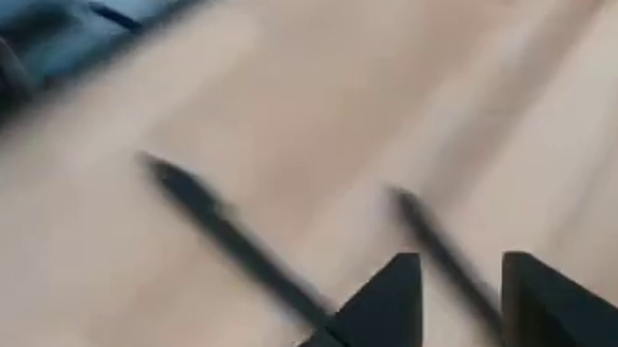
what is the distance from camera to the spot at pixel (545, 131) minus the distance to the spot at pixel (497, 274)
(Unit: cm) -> 4.6
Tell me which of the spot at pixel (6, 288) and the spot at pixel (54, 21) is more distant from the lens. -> spot at pixel (54, 21)
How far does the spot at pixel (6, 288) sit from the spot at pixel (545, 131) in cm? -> 24.2
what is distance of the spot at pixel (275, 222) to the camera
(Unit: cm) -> 25.8
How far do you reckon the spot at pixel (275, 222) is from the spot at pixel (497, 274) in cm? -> 9.5
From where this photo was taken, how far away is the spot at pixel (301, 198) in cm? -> 26.4
